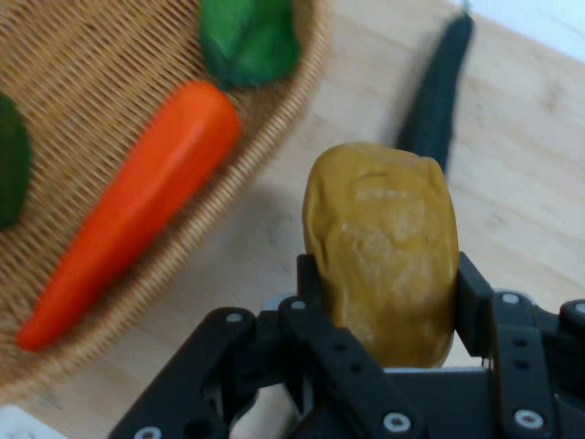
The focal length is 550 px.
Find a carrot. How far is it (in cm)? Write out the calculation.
Pixel: (192, 133)
Endpoints: (52, 342), (220, 91)
Apparent span = √((220 - 52)² + (342 - 91)²) = 302 px
Actual span ≈ 16.5 cm
Distance = focal length · actual span / apparent span = 550 · 16.5 / 302 = 30.0 cm
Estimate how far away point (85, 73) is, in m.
0.356
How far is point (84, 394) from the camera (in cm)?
30.3
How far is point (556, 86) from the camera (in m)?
0.360
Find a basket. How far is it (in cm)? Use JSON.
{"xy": [90, 68], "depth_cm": 35.8}
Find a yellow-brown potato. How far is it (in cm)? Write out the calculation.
Pixel: (378, 215)
Endpoints: (313, 254), (458, 254)
Apparent span = 458 - 313 = 145 px
Actual span ≈ 4.6 cm
Distance = focal length · actual span / apparent span = 550 · 4.6 / 145 = 17.4 cm
